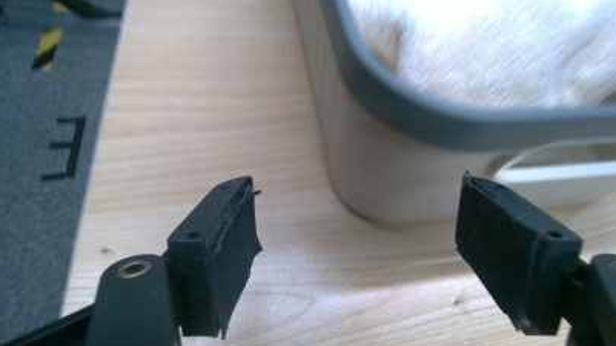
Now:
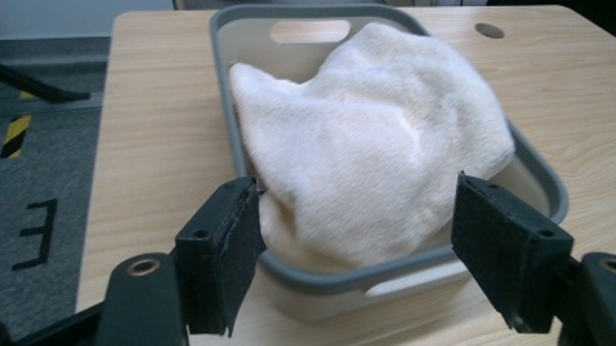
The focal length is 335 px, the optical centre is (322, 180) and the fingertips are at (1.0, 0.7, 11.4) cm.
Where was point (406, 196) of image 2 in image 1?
[557, 53]
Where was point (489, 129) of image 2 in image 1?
out of view
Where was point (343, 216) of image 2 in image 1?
[466, 67]
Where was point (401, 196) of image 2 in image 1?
[551, 52]
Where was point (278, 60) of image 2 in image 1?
out of view
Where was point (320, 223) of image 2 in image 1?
[434, 72]
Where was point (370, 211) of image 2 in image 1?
[504, 69]
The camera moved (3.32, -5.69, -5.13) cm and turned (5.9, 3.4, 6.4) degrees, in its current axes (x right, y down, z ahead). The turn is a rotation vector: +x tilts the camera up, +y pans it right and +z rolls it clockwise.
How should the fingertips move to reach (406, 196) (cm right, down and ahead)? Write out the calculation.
Match in image 1: (557, 53)
Lens distortion: small
With the camera's turn undone = (557, 53) rotated by (-5.9, -3.4, -6.4) degrees = (509, 73)
Shift in y = 73 − 196 = -123 px
Pixels from centre = 73 − 180 = -107 px
Depth = (focal length × move down − pixels from centre × move ahead) ÷ shift = (335 × (-5.69) − (-107) × (-5.13)) ÷ (-123) = (-1906.15 − 548.91) ÷ (-123) = -2455.06 ÷ (-123) = 20.0 cm
Right of the camera = (x − centre x) × depth ÷ focal length = (406 − 322) × 20.0 ÷ 335 = 5.0 cm
Down from the camera = (y − centre y) × depth ÷ focal length = (196 − 180) × 20.0 ÷ 335 = 1.0 cm
Offset = (right, down, depth) − fingertips = (5.0, 1.0, 20.0) − (1.0, 0.7, 11.4) = (4.0, 0.3, 8.6) cm
Between the fingers? no
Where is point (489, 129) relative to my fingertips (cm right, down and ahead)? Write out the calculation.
Match in image 1: out of view, so can't triangulate
Depth ≈ 20.3 cm
Right of the camera = (x − centre x) × depth ÷ focal length = (489 − 322) × 20.3 ÷ 335 = 10.1 cm
Down from the camera = (y − centre y) × depth ÷ focal length = (129 − 180) × 20.3 ÷ 335 = -3.1 cm
Offset = (right, down, depth) − fingertips = (10.1, -3.1, 20.3) − (1.0, 0.7, 11.4) = (9.1, -3.8, 8.9) cm
Between the fingers? no
